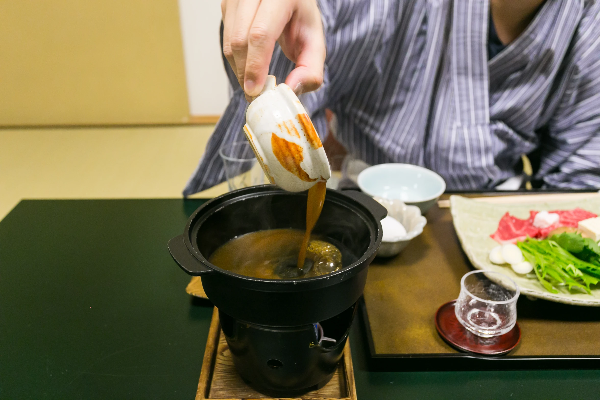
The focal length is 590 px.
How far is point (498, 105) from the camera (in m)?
0.978
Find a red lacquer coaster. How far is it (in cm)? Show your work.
Location: (471, 339)
Endpoints: (435, 322), (513, 348)
Size in the image = sqrt((513 - 435)^2 + (348 - 322)^2) = 82 px
Real size: about 8.1 cm
Distance = focal length * real size / size in the image = 590 * 8.1 / 82 = 58.3 cm
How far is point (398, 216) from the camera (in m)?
0.752
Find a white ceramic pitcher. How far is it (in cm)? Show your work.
Location: (285, 138)
Endpoints: (267, 76), (307, 188)
Size in the image = sqrt((307 - 267)^2 + (188 - 76)^2) = 119 px
Real size: about 9.4 cm
Distance = focal length * real size / size in the image = 590 * 9.4 / 119 = 46.6 cm
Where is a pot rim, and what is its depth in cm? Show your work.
Location: (282, 283)
Endpoints: (184, 229), (375, 252)
Size in the image = sqrt((375 - 184)^2 + (252 - 229)^2) = 192 px
Real size: about 15.2 cm
Distance = focal length * real size / size in the image = 590 * 15.2 / 192 = 46.7 cm
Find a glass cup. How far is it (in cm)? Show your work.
Location: (487, 303)
Endpoints: (480, 270), (493, 336)
Size in the image = sqrt((493 - 480)^2 + (336 - 270)^2) = 67 px
Real size: about 6.8 cm
Distance = focal length * real size / size in the image = 590 * 6.8 / 67 = 59.9 cm
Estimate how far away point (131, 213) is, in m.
0.802
